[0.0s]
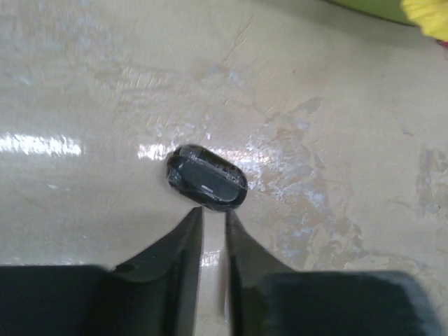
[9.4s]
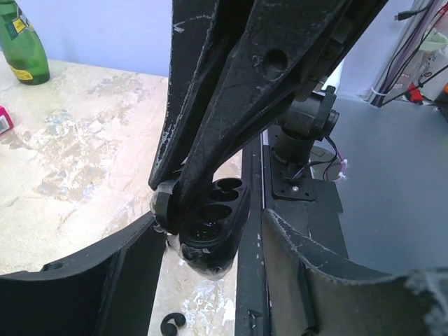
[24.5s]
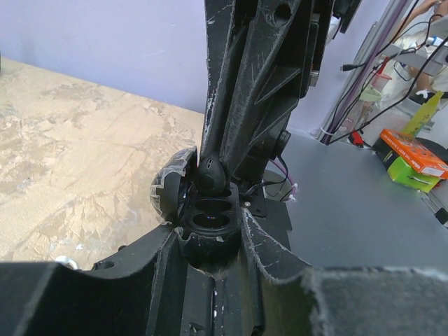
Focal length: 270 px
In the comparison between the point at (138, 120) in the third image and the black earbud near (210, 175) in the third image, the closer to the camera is the black earbud near (210, 175) in the third image.
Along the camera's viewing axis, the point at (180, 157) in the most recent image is 12cm out.
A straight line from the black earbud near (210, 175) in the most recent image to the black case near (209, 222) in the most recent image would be 3cm long.
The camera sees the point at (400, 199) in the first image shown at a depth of 30cm.
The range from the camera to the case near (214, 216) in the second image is 13cm.
